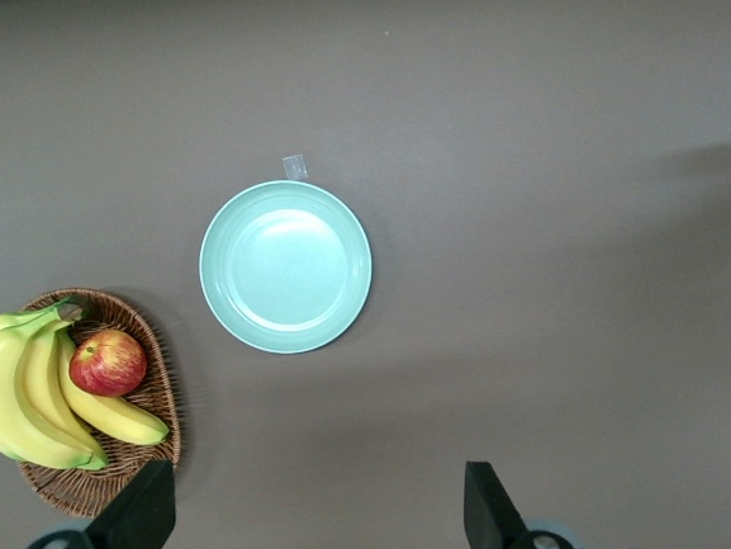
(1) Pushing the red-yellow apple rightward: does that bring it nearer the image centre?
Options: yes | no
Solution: yes
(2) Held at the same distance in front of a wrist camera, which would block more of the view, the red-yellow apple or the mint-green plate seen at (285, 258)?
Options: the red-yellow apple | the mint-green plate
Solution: the mint-green plate
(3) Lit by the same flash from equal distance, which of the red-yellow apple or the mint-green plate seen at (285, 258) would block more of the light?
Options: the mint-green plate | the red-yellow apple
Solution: the mint-green plate
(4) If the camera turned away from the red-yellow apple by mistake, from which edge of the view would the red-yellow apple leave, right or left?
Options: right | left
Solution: left
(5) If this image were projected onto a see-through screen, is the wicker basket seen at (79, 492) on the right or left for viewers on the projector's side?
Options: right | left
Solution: left
